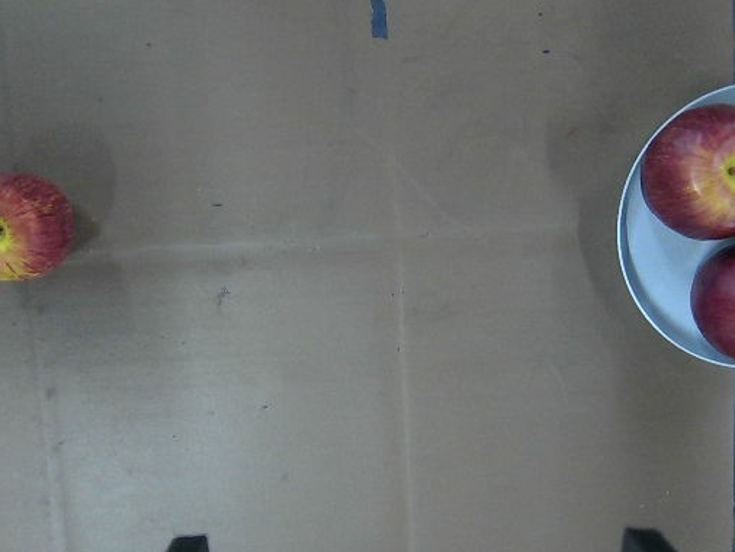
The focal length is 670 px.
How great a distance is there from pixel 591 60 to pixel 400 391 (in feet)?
0.83

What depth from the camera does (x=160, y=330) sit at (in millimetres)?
457

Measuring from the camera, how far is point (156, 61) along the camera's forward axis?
1.458 ft

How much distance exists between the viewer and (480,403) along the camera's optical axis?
46.2cm

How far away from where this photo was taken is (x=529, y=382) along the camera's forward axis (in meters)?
0.46

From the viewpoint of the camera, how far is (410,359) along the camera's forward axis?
0.46 metres

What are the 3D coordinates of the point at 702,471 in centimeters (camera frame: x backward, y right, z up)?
(-46.5, 23.3, -13.6)

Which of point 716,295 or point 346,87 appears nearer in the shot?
point 716,295

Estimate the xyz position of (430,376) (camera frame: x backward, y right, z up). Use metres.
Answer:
(-0.460, 0.043, -0.069)

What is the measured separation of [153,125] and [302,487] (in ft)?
0.87

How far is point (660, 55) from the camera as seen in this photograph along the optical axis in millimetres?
446

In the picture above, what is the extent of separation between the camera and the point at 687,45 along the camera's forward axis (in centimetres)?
44.5

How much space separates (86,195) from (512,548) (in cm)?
38.1

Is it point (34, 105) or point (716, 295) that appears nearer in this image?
point (716, 295)

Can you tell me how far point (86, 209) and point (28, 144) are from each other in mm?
57

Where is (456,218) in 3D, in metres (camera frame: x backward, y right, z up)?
(-0.453, 0.060, 0.038)

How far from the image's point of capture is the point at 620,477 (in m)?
0.47

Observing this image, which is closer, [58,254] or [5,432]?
[58,254]

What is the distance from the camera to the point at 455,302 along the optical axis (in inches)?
17.98

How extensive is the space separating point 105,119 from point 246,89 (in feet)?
0.31

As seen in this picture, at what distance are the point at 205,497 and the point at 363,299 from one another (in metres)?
0.18
